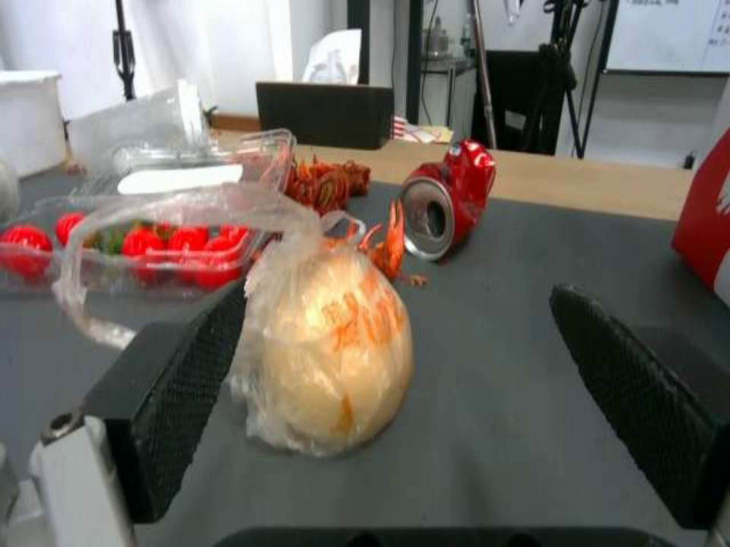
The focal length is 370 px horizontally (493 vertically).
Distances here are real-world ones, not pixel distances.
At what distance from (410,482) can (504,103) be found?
100.59 inches

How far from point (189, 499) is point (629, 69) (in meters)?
2.497

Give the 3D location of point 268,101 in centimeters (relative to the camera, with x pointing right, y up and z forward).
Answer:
(-16.9, 23.4, 64.8)

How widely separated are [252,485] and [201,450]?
1.17 inches

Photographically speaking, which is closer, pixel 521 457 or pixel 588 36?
pixel 521 457

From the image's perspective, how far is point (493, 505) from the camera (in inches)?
5.58

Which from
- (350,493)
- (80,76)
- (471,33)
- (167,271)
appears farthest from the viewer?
(471,33)

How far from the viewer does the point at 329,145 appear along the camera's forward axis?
25.34 inches

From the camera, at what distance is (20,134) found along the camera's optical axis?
1.506 feet

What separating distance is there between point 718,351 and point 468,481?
7.11 inches

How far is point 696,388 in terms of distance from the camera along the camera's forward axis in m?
0.072

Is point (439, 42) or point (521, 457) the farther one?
point (439, 42)

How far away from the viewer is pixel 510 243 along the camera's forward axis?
1.082 feet

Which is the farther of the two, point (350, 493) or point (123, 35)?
point (123, 35)

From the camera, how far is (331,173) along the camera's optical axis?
386mm

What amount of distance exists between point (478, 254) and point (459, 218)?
1.57 inches

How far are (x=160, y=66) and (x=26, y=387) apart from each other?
0.832 meters

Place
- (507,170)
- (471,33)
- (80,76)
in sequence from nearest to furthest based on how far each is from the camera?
(507,170), (80,76), (471,33)

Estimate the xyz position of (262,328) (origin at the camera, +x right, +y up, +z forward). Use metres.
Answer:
(-0.042, -0.016, 0.153)

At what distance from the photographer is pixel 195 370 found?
8.3 centimetres

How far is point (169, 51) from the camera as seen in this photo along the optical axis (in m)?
0.828

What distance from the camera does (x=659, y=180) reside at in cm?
50.5

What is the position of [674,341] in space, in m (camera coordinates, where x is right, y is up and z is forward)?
(0.072, -0.011, 0.085)
